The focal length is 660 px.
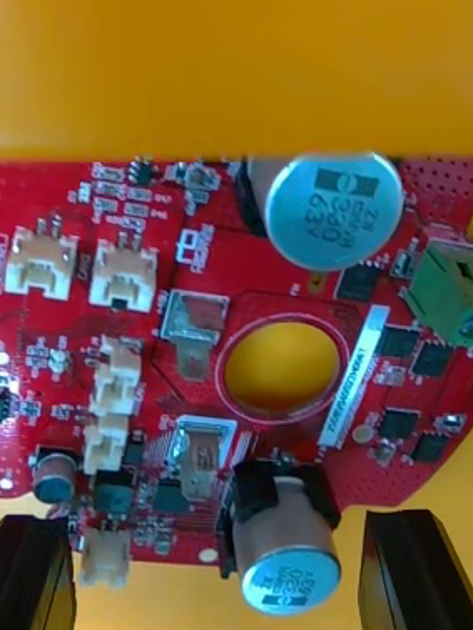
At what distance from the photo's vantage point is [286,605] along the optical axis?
4.31 inches

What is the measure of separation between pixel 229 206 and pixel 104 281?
0.02 m

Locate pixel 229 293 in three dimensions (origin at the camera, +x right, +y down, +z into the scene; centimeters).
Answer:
(-0.1, -0.3, 9.5)

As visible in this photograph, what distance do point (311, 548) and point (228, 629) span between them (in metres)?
0.06

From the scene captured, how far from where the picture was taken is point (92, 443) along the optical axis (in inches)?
3.84

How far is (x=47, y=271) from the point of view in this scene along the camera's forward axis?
85 mm

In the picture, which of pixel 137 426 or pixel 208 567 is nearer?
pixel 137 426

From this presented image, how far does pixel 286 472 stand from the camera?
11.5 centimetres

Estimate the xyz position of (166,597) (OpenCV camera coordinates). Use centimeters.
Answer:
(-1.5, 5.9, 14.7)

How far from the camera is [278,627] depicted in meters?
0.15

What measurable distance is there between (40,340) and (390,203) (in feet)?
0.18

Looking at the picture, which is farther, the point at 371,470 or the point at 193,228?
the point at 371,470

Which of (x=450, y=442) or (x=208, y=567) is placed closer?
(x=450, y=442)

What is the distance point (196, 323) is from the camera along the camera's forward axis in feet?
0.31

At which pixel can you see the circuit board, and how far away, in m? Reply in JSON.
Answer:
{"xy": [224, 360], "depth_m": 0.102}

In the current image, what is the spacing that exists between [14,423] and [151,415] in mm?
21

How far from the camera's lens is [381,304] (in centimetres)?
10.1

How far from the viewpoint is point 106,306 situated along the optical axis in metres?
0.09
